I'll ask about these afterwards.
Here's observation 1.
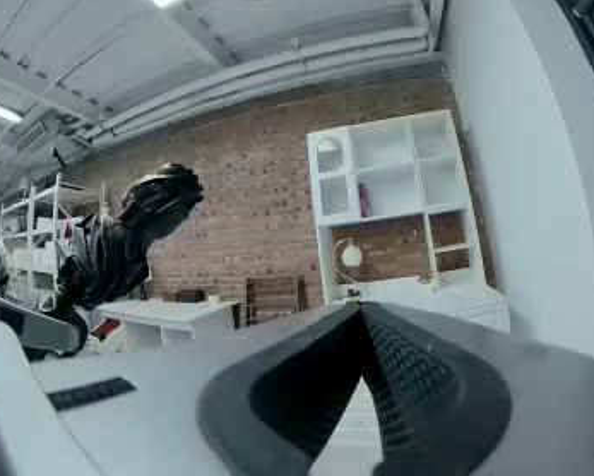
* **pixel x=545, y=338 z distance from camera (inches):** 33.6
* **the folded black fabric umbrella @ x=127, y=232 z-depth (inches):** 11.6
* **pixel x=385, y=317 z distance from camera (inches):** 3.8
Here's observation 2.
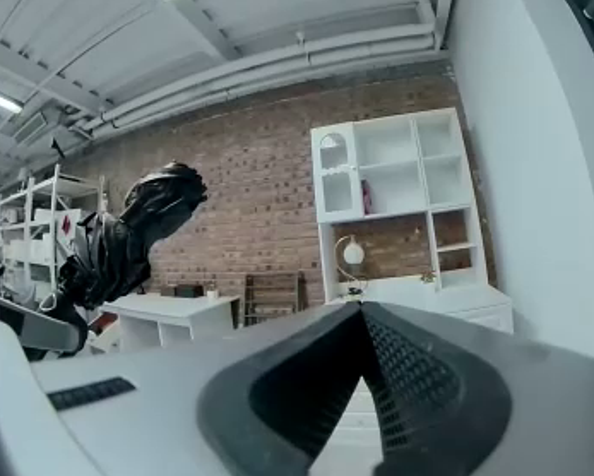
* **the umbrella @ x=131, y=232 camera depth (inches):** 11.4
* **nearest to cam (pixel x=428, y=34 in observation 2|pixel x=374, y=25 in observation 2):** pixel x=428, y=34 in observation 2
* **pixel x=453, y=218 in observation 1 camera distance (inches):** 64.2
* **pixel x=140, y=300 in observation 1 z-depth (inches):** 104.7
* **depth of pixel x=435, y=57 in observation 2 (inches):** 62.6
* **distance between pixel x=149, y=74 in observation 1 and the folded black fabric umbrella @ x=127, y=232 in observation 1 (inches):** 115.3
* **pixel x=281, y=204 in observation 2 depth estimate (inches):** 83.3
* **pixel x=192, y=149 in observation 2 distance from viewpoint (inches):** 97.9
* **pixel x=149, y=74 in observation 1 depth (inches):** 90.8
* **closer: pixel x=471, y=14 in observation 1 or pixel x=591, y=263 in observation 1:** pixel x=591, y=263 in observation 1
